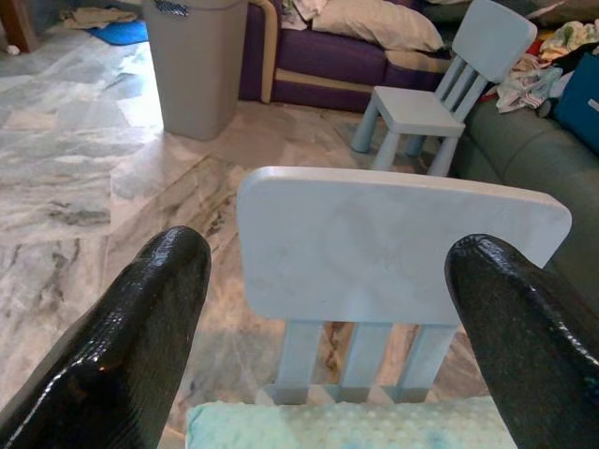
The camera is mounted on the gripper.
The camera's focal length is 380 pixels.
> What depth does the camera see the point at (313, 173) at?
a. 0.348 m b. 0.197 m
a
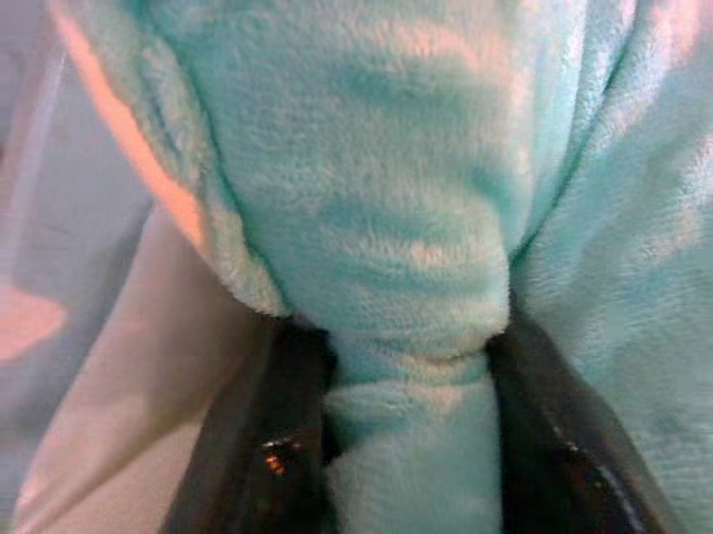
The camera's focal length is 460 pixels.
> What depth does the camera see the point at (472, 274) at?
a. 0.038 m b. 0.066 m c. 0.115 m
b
